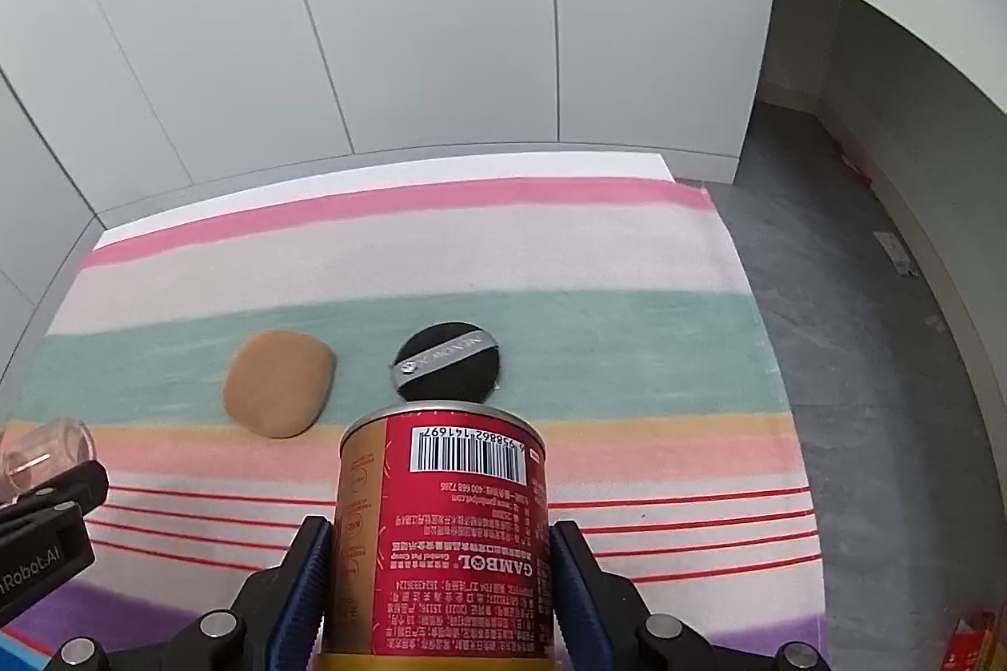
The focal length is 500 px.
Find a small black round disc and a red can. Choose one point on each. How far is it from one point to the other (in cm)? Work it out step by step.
Small black round disc: at (465, 377), depth ≈ 24.7 cm
Red can: at (443, 583), depth ≈ 8.8 cm
Gap across the image ≈ 4.9 cm
Depth gap = 24.7 - 8.8 = 15.9 cm
Total distance = √(gap across the image² + depth gap²) = √(4.9² + 15.9²) = 16.6 cm
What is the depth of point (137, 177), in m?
1.095
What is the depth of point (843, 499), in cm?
58.5
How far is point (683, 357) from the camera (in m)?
0.247
